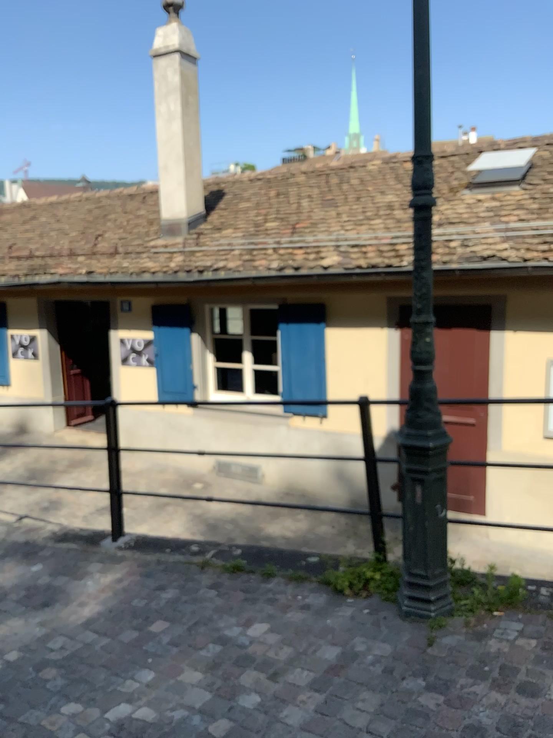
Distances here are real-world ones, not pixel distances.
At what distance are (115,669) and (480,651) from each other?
1582 mm

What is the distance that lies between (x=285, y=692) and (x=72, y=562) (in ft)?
7.12

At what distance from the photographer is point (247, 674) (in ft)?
8.58

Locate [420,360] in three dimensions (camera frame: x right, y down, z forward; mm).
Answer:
(635, -29, 2770)

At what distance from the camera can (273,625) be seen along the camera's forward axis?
2973mm

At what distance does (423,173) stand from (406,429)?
3.71 feet

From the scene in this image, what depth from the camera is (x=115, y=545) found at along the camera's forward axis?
437 centimetres

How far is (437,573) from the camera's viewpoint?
2.87m

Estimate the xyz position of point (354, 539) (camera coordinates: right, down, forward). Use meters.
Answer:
(0.46, 1.03, 3.73)

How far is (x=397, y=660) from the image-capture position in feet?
8.46

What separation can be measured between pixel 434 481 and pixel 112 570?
2.20m

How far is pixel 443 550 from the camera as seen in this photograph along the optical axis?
2.93 meters

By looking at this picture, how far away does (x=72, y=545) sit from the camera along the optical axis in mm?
4473

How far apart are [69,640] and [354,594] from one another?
1432 millimetres

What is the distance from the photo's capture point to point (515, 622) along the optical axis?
278cm

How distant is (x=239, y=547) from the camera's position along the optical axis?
3.95 meters

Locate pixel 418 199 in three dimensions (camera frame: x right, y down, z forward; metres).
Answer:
(0.60, -0.72, 2.69)

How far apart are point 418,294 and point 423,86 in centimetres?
88
